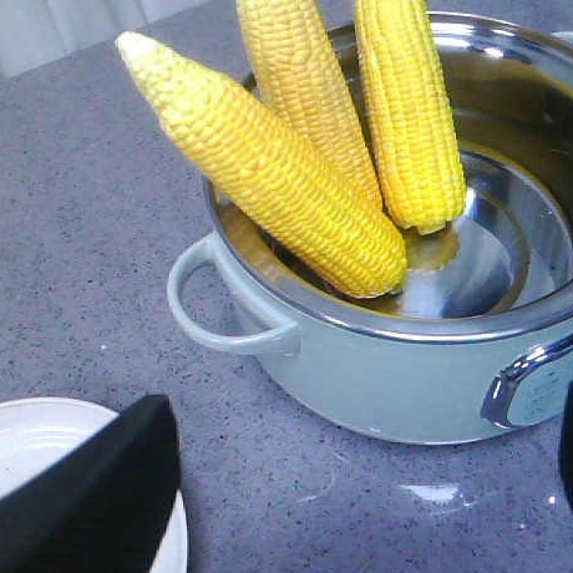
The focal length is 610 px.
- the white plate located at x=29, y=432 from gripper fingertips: 32.0 cm.
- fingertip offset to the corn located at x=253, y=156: 5.0 cm to the left / 1.8 cm up / 17.7 cm forward.
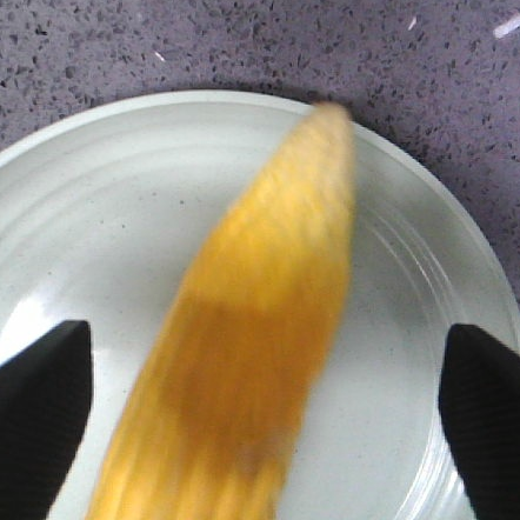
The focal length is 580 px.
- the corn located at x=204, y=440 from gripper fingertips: 3.5 cm.
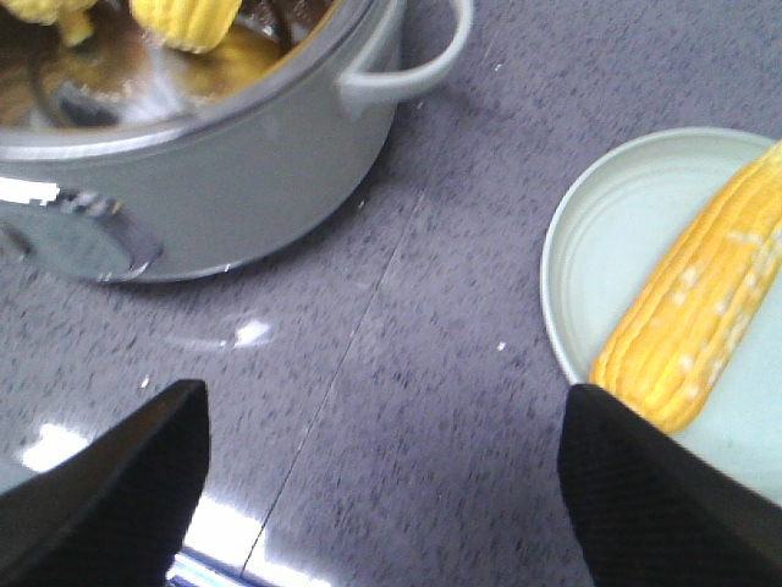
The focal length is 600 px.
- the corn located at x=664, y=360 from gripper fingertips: 18.4 cm.
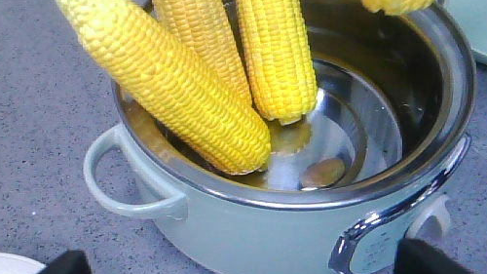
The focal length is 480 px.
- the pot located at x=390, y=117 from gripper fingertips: 30.0 cm.
